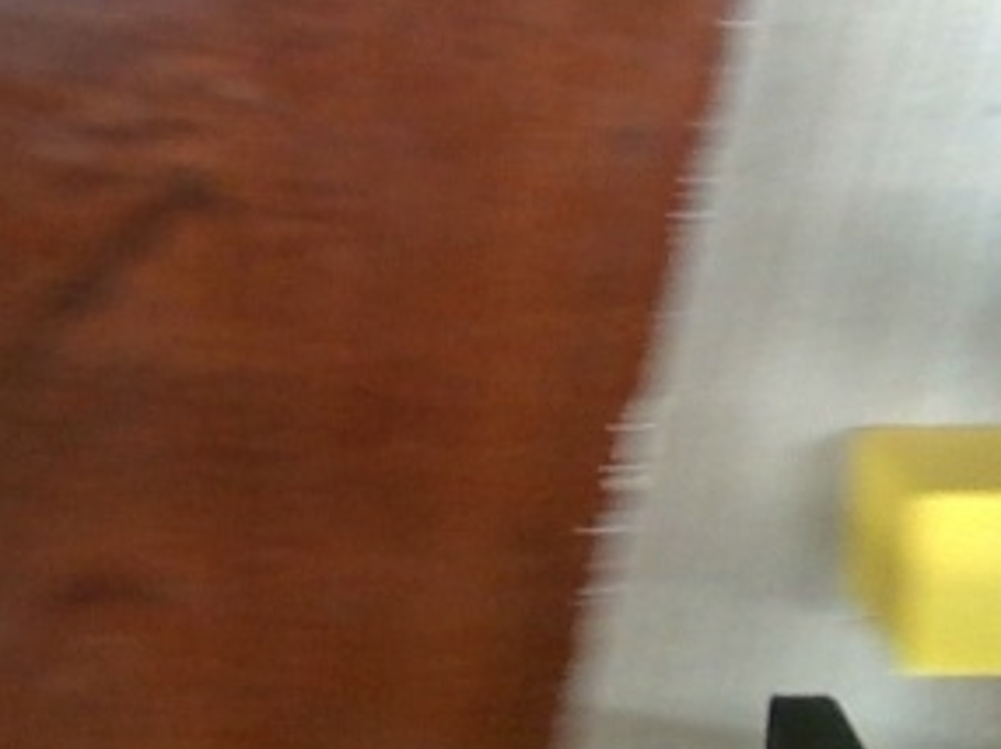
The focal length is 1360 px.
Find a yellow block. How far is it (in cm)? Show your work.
Location: (981, 533)
Edge pixels: (985, 428), (985, 673)
Size in the image = 673 − 428 = 245 px
Physical size ≈ 6.5 cm
Distance = focal length × physical size / size in the image = 1360 × 6.5 / 245 = 36.1 cm
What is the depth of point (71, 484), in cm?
28.7
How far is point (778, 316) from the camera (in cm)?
37.1
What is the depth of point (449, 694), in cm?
29.1
